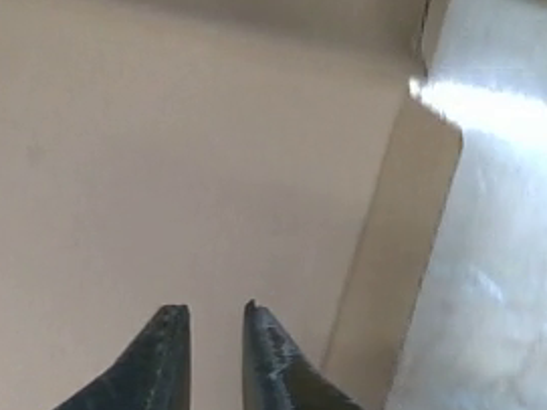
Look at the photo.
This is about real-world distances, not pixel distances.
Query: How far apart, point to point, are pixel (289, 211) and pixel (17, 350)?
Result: 9.1 cm.
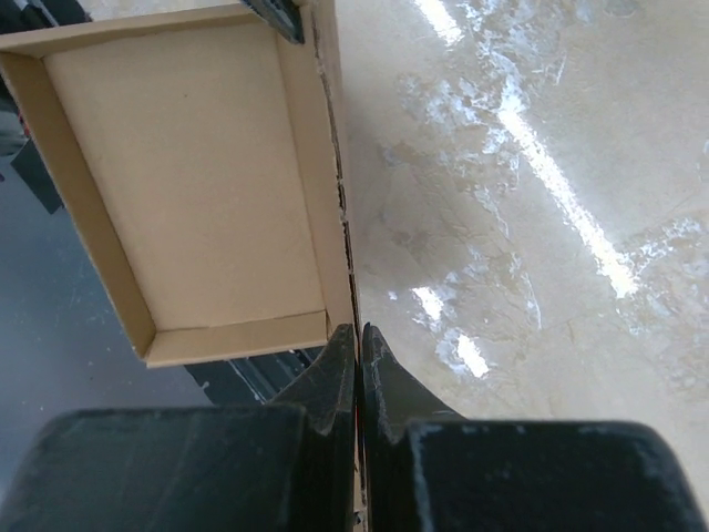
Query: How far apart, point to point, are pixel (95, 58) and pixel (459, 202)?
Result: 25.7 cm.
